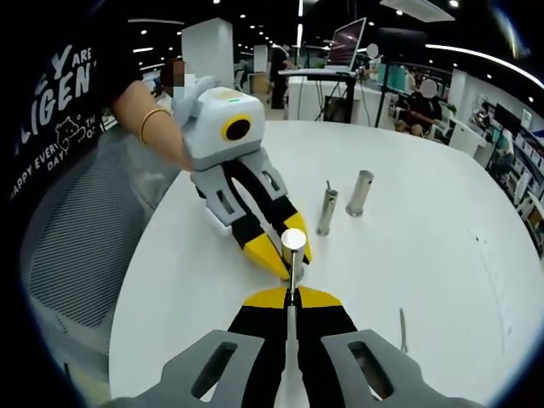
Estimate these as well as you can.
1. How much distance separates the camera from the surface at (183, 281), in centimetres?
around 16.8 centimetres
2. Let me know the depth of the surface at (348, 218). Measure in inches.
around 9.3 inches
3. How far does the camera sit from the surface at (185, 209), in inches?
around 9.8 inches
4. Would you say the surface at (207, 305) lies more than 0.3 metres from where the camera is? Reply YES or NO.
NO
